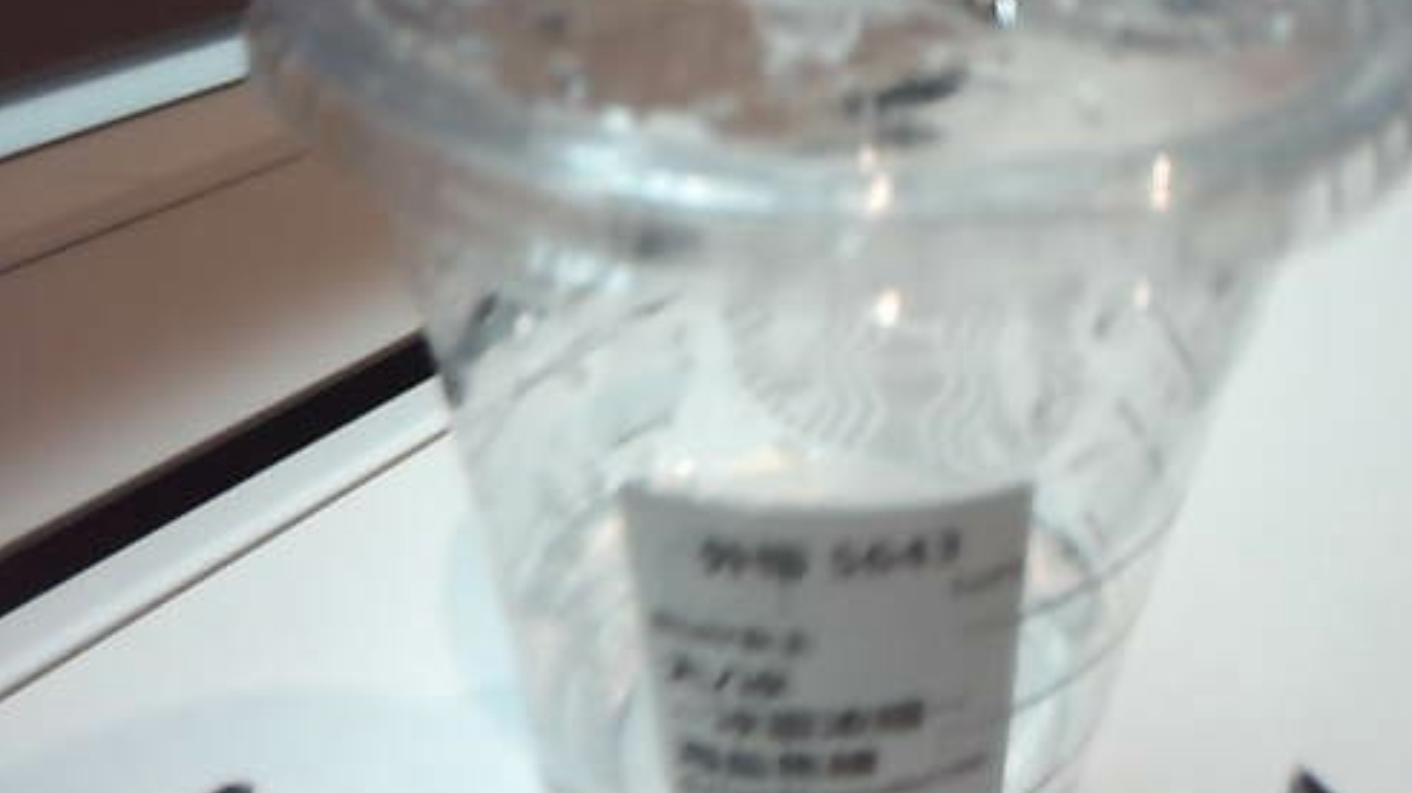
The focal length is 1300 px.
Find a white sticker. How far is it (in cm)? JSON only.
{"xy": [829, 647], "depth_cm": 10.4}
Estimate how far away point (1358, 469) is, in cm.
24.6
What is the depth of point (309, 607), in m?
0.201
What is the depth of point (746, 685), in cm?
10.7
